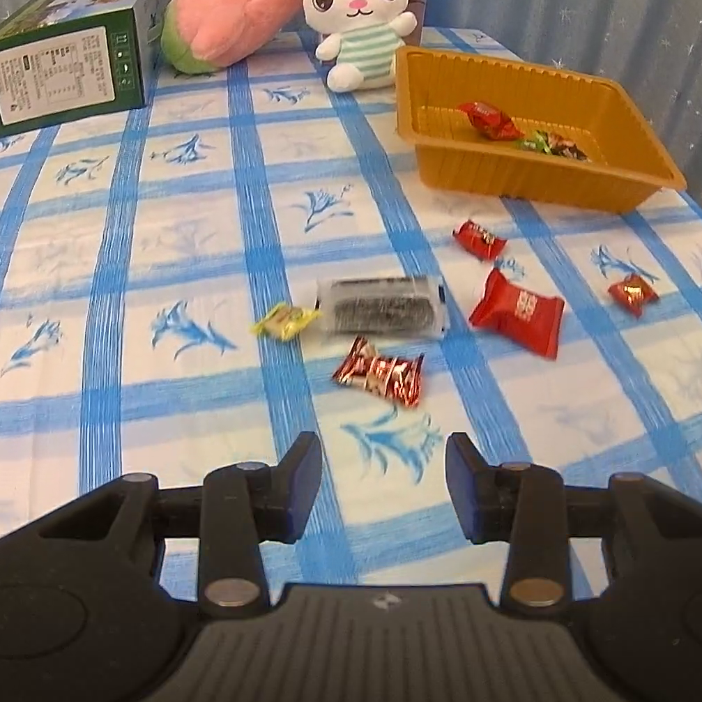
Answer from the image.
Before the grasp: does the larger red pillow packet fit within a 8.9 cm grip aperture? Yes.
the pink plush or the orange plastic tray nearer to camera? The orange plastic tray.
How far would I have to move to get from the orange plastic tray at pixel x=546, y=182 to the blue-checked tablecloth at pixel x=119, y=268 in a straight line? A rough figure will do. 37 cm.
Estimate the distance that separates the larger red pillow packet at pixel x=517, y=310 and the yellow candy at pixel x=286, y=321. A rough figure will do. 15 cm.
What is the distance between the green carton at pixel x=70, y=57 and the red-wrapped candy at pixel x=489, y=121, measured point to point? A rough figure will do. 47 cm.
